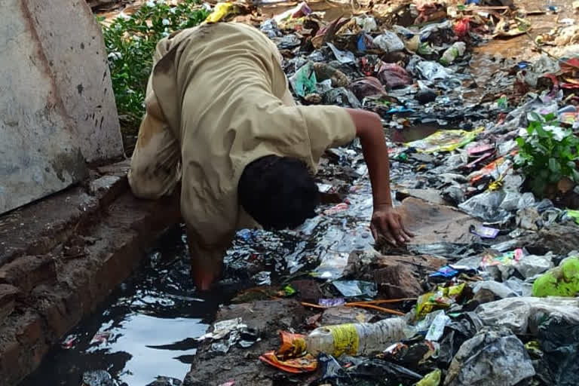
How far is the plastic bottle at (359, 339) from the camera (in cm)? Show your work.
Opposite edges: (305, 343), (412, 331)
True size ≈ 39.8 cm
Size in pixels = √((412 − 305)² + (343 − 331)²) = 108 px
Focal length ≈ 740 px
Depth = focal length × true size / size in pixels = 740 × 39.8 / 108 = 272.7 cm
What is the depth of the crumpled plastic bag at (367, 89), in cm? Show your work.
Opposite edges: (351, 90), (382, 84)
True size ≈ 29.8 cm
Size in pixels = √((382 − 351)² + (90 − 84)²) = 32 px
Depth = focal length × true size / size in pixels = 740 × 29.8 / 32 = 689.1 cm
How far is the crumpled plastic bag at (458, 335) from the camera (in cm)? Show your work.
Opposite edges: (475, 313), (434, 359)
True size ≈ 21.2 cm
Size in pixels = √((475 − 434)² + (359 − 313)²) = 62 px
Depth = focal length × true size / size in pixels = 740 × 21.2 / 62 = 253.0 cm
